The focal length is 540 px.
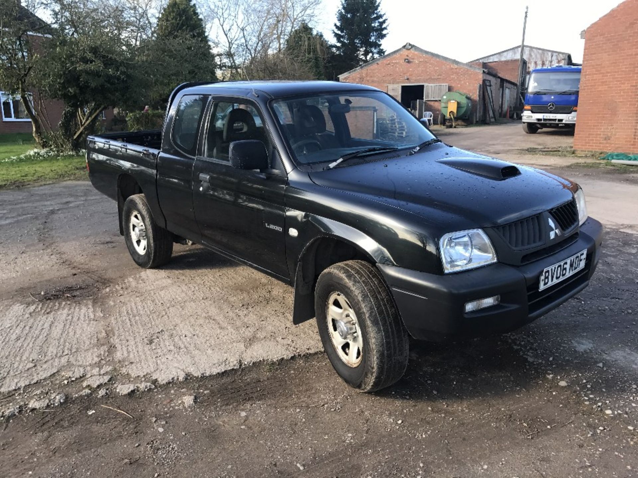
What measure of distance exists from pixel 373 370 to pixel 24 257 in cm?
507

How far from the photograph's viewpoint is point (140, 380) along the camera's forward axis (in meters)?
3.64

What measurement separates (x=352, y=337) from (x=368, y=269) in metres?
0.46

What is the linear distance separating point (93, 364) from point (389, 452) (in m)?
2.22

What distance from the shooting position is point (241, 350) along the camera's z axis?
4012mm

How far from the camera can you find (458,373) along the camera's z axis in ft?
11.7

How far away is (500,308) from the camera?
2943 mm

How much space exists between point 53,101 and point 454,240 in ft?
59.0

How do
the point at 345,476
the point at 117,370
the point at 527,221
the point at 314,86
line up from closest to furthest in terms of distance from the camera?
1. the point at 345,476
2. the point at 527,221
3. the point at 117,370
4. the point at 314,86

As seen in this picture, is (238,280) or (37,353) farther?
(238,280)

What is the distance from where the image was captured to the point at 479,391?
336cm

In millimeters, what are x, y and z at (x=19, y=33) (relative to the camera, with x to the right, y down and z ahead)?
(-8408, -5787, 15195)

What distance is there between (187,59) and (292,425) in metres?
17.8

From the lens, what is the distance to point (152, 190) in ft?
17.5

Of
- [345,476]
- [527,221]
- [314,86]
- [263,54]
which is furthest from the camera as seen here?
[263,54]

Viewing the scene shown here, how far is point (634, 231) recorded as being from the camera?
22.0ft

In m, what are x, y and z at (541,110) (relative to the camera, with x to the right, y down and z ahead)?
(8.85, -5.10, 21.52)

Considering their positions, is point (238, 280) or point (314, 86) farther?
point (238, 280)

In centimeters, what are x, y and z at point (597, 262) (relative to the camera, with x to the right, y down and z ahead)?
(196, 17, 380)

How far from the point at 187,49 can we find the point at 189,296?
18515 mm

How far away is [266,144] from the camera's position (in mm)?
3990

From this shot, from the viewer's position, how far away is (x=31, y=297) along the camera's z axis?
16.9 feet

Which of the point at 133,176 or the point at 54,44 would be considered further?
the point at 54,44
